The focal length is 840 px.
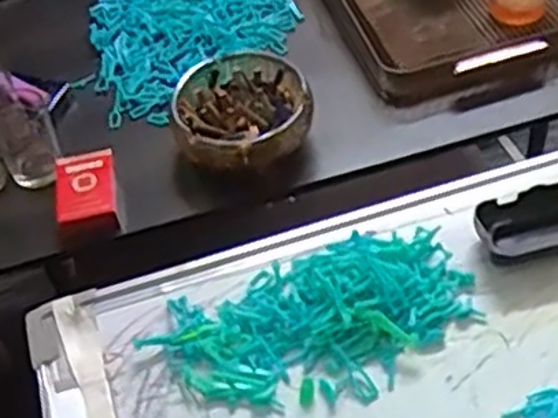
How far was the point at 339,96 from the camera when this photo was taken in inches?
35.00

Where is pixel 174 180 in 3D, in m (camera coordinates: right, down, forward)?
(-0.105, -0.029, 0.841)

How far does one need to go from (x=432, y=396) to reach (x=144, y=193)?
406 millimetres

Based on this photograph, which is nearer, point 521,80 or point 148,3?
point 521,80

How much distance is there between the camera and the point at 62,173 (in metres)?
0.844

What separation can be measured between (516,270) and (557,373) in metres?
0.078

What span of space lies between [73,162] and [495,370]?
0.482m

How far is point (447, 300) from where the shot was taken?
1.885 ft

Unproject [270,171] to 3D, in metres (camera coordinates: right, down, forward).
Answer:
(-0.008, -0.036, 0.814)

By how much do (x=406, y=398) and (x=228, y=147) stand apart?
0.321 m

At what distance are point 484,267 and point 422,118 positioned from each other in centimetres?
30.5

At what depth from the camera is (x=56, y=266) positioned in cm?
81.2

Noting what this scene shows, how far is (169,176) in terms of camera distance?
84.8cm

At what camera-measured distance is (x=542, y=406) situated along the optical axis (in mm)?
523

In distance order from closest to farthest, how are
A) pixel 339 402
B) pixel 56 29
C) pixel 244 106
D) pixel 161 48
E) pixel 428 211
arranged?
pixel 339 402 → pixel 428 211 → pixel 244 106 → pixel 161 48 → pixel 56 29

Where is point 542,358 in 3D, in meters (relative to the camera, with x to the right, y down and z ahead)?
(0.171, 0.097, 0.552)

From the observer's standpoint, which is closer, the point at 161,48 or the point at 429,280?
the point at 429,280

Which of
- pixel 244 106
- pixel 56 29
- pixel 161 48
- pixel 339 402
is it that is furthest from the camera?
pixel 56 29

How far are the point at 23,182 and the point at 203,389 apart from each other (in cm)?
40.7

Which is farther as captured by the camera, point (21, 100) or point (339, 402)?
point (21, 100)

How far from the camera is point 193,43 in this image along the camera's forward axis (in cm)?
97.8

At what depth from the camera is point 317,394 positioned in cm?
54.1

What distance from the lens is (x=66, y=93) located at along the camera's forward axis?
3.097 feet
